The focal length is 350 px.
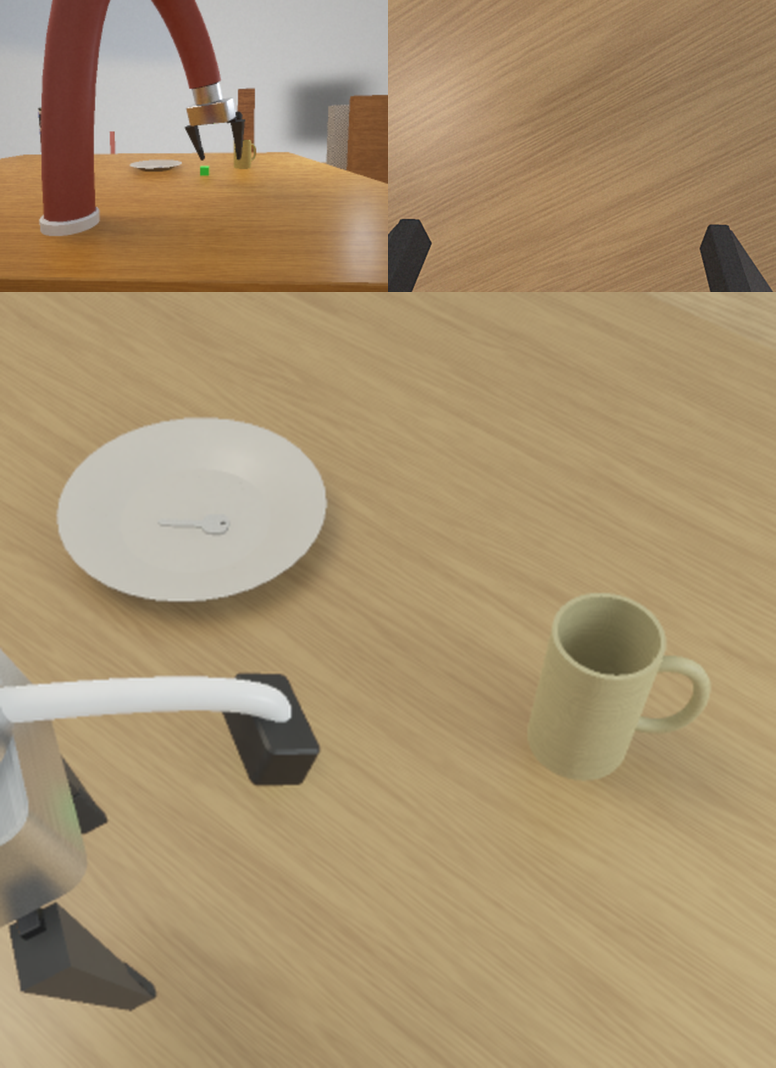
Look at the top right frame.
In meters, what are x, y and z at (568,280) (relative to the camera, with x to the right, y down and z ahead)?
(-0.009, 0.091, 0.235)

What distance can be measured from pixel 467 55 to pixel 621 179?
0.106 meters

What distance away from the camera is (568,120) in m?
0.186

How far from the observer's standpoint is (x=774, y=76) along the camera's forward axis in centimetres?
18.1

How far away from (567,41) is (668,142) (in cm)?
7.7

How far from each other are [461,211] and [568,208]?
6.4 cm

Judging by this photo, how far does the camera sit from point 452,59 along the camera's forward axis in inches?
6.72

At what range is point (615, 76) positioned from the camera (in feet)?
0.582

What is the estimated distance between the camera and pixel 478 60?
0.171m

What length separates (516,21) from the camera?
16.5 cm

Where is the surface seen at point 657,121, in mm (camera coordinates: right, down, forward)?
(41, -13, 189)

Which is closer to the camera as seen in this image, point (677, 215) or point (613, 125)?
point (613, 125)

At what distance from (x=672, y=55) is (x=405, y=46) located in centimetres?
12.9

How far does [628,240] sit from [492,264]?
0.090 m

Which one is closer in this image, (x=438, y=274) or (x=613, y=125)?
(x=613, y=125)

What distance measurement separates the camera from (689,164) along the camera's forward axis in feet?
0.659

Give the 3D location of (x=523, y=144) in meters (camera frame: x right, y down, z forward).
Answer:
(-0.032, -0.001, 0.191)

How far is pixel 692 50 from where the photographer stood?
0.173m

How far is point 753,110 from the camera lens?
0.188m

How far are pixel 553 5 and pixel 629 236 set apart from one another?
0.143m
